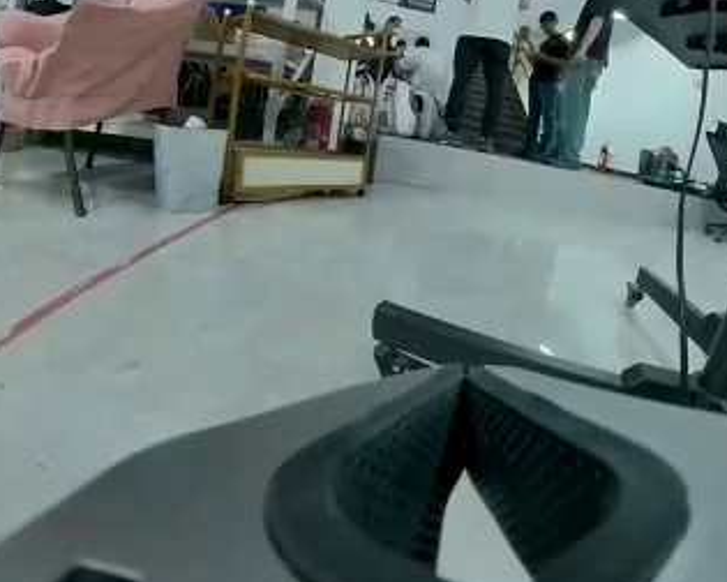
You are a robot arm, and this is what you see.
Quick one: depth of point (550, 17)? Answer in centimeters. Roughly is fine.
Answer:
251 cm
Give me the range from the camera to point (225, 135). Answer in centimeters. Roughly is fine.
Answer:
106 cm
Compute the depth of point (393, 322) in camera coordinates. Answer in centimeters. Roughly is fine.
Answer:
47 cm
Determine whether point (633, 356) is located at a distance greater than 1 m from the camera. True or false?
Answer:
false
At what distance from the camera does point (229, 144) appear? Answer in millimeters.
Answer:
1165 mm
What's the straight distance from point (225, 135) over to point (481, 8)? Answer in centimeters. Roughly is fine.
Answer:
182 cm
